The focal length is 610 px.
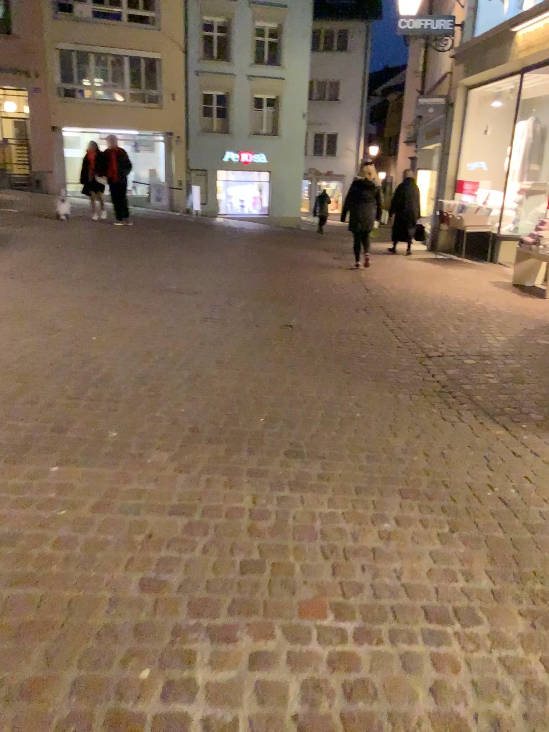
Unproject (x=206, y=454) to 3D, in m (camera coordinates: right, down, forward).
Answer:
(-0.32, 0.45, 2.84)

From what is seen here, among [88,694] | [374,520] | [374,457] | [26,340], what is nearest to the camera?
[88,694]

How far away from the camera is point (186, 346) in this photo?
14.4 ft

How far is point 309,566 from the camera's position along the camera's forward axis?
2082 millimetres

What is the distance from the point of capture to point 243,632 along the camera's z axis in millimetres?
1759

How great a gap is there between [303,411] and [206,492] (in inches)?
41.8

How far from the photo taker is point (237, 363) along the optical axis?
4.14 m

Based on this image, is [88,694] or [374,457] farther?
[374,457]

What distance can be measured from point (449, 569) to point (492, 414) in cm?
172

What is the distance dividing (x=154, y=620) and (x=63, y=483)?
2.97 feet

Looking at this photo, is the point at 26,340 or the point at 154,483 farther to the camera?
the point at 26,340

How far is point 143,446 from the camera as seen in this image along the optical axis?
113 inches

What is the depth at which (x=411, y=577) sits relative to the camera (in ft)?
6.76

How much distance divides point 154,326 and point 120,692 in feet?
11.2

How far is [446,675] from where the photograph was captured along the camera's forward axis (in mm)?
1648

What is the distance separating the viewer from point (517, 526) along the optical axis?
2422 millimetres

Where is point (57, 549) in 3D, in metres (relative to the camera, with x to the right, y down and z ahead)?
(-0.74, 0.65, 2.07)

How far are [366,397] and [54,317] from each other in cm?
245

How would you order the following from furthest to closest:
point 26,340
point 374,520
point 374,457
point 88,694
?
point 26,340 → point 374,457 → point 374,520 → point 88,694

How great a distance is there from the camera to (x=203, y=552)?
212 cm

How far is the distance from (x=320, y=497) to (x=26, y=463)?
1276 mm

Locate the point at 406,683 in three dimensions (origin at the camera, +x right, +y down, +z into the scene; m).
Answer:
(0.35, 0.86, 1.60)

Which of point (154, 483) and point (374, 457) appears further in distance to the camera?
point (374, 457)
